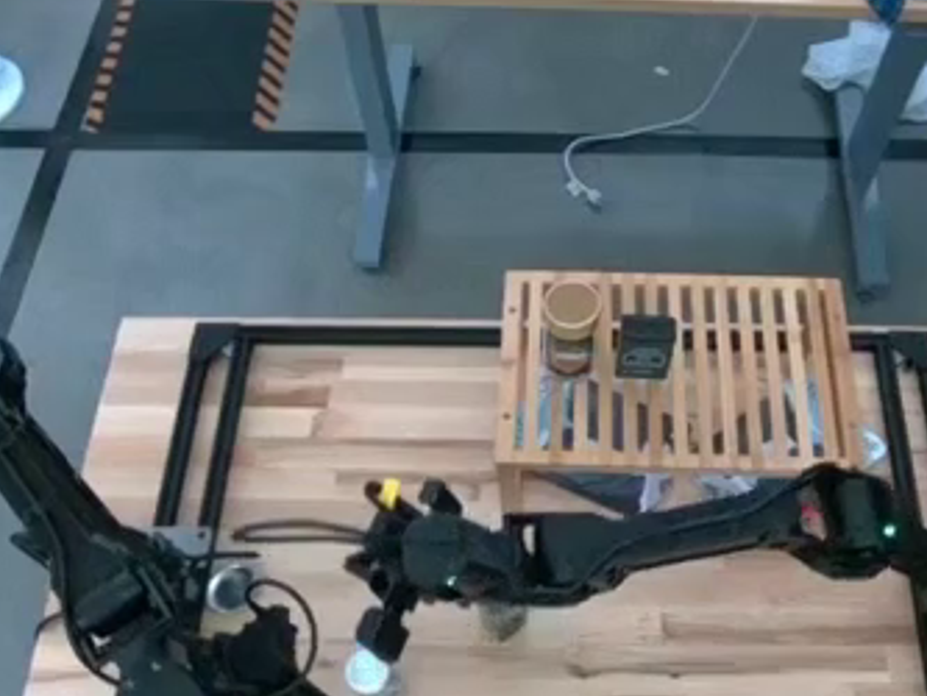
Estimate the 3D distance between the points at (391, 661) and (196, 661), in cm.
17.3
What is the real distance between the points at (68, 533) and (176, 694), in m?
0.17
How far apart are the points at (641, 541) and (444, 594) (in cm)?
19.7
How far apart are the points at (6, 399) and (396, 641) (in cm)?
40.5
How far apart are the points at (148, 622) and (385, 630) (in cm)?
20.0
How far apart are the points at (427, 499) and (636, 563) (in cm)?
23.0
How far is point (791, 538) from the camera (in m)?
0.72
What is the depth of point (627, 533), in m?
0.76
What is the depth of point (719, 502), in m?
0.74
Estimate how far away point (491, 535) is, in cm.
73.9
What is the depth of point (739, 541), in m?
0.73
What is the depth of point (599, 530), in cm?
76.5
